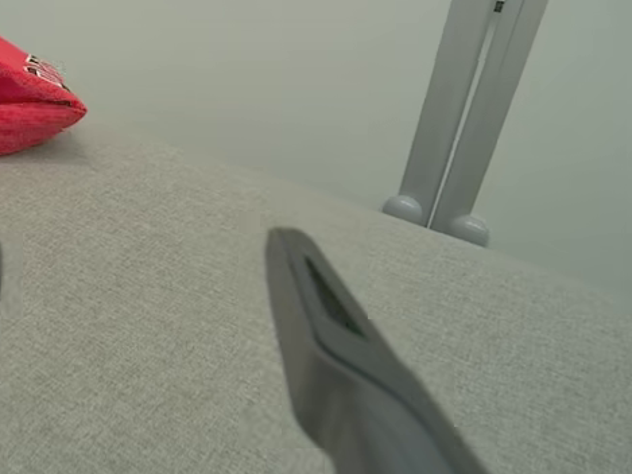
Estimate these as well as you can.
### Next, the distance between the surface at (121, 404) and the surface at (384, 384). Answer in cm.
Approximately 19.2 centimetres.

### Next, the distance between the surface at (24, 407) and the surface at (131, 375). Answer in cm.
Approximately 4.5 centimetres.

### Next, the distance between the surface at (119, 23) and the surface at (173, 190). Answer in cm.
Approximately 47.1 centimetres.

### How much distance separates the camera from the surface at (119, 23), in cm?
Somewhere near 79.0 centimetres.

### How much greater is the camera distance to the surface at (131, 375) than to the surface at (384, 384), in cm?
Roughly 18.1 centimetres farther from the camera.

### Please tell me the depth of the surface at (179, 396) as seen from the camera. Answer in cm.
Looks like 26.2 centimetres.

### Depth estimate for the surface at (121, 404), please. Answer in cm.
Its depth is about 25.1 centimetres.

